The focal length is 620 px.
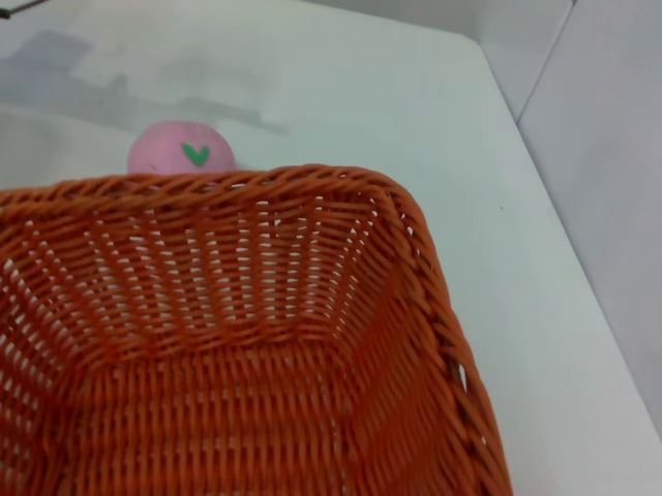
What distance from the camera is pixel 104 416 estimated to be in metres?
0.336

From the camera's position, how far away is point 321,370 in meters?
0.378

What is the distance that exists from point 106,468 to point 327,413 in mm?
119

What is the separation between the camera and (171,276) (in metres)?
0.342

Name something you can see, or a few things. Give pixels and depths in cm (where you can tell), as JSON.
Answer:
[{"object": "peach", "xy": [181, 152]}, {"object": "orange basket", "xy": [238, 342], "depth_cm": 38.0}]

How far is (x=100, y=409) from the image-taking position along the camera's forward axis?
33.9cm

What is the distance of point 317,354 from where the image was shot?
1.265 feet

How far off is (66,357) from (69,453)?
0.177 ft

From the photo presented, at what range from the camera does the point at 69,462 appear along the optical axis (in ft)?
1.043

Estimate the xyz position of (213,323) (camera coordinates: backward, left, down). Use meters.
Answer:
(-0.372, 0.074, 0.044)

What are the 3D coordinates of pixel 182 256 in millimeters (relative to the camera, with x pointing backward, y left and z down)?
(-335, 83, 4)

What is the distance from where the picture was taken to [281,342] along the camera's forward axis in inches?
15.36

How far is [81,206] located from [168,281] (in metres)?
0.065

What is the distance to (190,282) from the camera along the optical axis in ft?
1.142

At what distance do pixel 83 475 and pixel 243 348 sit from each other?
111 mm
